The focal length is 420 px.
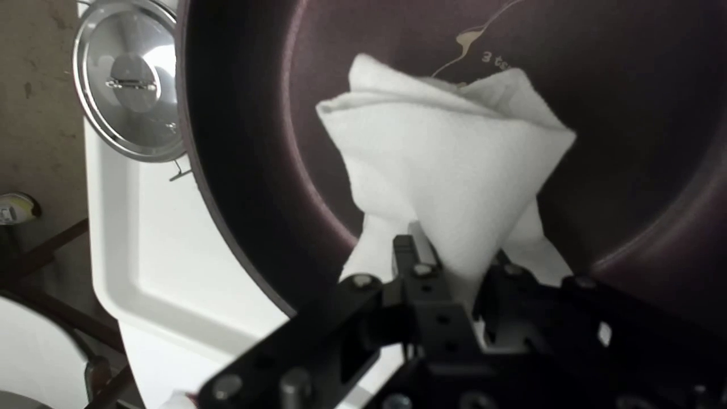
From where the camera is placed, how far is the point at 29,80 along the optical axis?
1.418m

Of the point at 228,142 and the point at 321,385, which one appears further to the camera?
the point at 228,142

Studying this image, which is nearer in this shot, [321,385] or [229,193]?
[321,385]

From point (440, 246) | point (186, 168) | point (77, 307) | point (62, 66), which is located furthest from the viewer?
point (77, 307)

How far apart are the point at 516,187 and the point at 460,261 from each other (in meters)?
0.030

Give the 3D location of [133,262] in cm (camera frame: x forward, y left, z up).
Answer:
(36.8, 20.2, -5.0)

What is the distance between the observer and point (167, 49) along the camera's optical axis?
0.247 metres

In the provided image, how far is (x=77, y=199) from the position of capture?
5.026 ft

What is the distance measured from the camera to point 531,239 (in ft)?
0.566

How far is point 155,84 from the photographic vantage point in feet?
0.842

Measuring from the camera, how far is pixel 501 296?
0.395ft

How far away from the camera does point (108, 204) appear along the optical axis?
335mm

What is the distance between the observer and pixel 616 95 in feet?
0.693

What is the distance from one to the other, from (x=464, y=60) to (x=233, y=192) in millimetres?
157

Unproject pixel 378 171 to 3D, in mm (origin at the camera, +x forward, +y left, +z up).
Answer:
(164, -6, 13)

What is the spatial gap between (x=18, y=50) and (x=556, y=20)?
176.3 cm

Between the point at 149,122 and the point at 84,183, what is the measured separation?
4.915ft

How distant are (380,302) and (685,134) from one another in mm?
189

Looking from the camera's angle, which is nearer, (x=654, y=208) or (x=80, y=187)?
(x=654, y=208)

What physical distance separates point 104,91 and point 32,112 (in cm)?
157.2

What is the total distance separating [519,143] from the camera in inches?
5.15

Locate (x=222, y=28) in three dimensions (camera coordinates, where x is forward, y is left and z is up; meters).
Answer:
(0.235, 0.079, 0.099)

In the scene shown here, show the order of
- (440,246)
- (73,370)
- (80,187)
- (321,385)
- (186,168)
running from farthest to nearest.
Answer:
1. (80,187)
2. (73,370)
3. (186,168)
4. (440,246)
5. (321,385)
